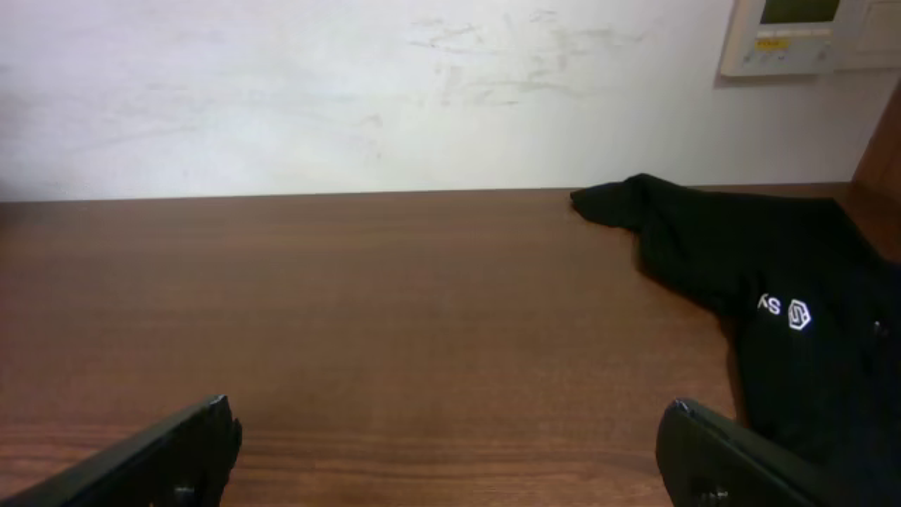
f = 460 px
Does the end effector need a leftward or rightward shift to align with the small white logo near (x=798, y=314)?
=> Right
Along the direction of approach, how far does the small white logo near (x=798, y=314) lie ahead of the tips?
=> 220 millimetres
